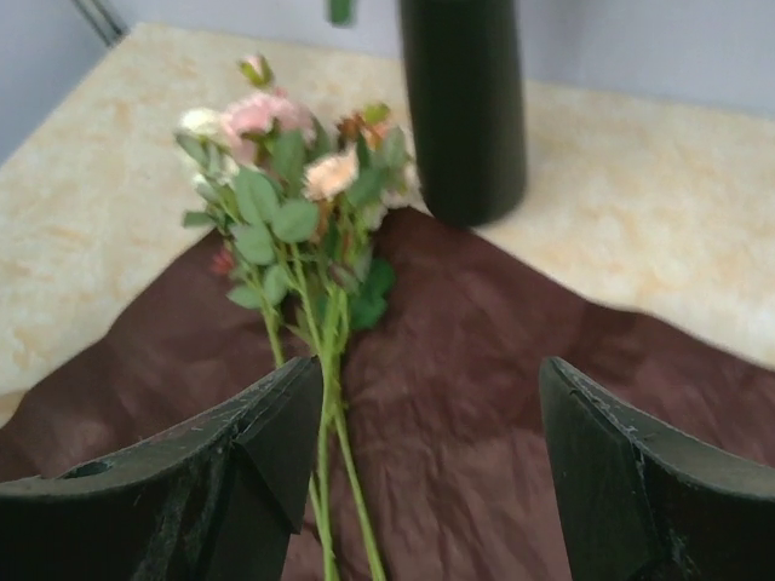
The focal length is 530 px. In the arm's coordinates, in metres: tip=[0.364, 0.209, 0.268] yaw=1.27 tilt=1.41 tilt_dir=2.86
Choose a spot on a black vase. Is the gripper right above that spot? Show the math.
Black vase: pixel (460, 33)
Spot straight below the gripper: (483, 507)
Gap right in the picture ≈ 0.010 m (as if seen from straight overhead; perspective puts the point's pixel left of the landing spot)
Gap up in the picture ≈ 0.249 m
Picture right, in the arm's axes = (cos(yaw), sin(yaw)) = (cos(1.27), sin(1.27)) = (0.296, 0.955)
Picture up, in the arm's axes = (-sin(yaw), cos(yaw)) = (-0.955, 0.296)
Move = gap right · picture right + gap up · picture up = 0.010 · (0.296, 0.955) + 0.249 · (-0.955, 0.296) = (-0.235, 0.083) m
Goal = tip + move = (0.364, 0.209) + (-0.235, 0.083) = (0.129, 0.292) m
Length of the move = √((-0.235)² + 0.083²) = 0.249 m
Lined up (within 0.02 m)? 0.249 ≥ 0.02, so no
